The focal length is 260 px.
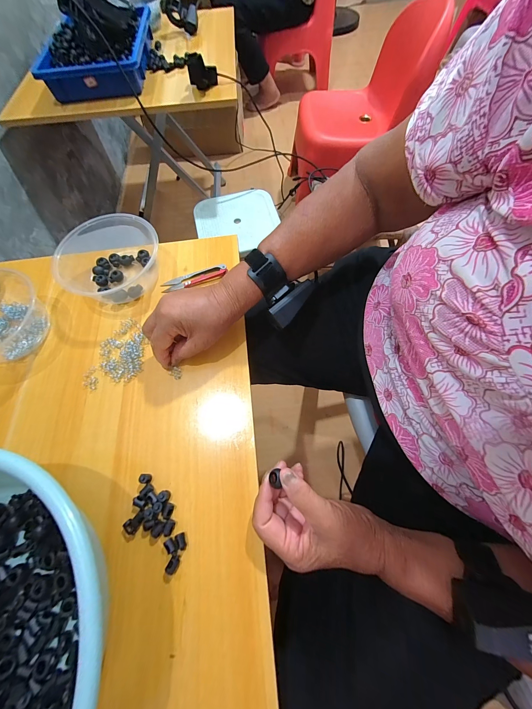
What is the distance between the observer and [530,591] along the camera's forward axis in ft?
0.69

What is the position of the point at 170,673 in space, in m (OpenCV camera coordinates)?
(-0.083, 0.272, 0.249)

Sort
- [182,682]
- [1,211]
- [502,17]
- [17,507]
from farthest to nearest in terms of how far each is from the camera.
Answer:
[1,211]
[17,507]
[182,682]
[502,17]

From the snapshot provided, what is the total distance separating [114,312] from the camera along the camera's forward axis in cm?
38.5

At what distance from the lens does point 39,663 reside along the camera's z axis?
25.1 cm

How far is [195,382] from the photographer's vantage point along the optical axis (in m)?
0.34

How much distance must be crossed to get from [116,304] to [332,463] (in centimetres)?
66.0

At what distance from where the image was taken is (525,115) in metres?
0.13

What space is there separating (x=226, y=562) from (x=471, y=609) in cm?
20.0

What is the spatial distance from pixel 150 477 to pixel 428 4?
1.32 metres

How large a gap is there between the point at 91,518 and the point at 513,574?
1.271 ft

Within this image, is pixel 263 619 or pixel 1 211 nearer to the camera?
pixel 263 619

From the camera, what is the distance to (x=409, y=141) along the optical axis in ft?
0.65

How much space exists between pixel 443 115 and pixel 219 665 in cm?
46.6

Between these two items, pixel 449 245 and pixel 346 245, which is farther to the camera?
pixel 346 245

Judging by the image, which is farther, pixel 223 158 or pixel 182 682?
pixel 223 158

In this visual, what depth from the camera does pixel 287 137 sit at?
1.35 m

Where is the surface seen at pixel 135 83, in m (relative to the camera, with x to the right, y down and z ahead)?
(-0.322, -0.672, 0.596)

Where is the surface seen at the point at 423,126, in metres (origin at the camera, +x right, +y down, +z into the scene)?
(0.116, -0.170, 0.183)

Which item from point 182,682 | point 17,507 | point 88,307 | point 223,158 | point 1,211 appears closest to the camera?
point 182,682

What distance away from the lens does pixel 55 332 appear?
378mm

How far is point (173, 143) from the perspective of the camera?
1.00m

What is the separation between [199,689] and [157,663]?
1.66 inches
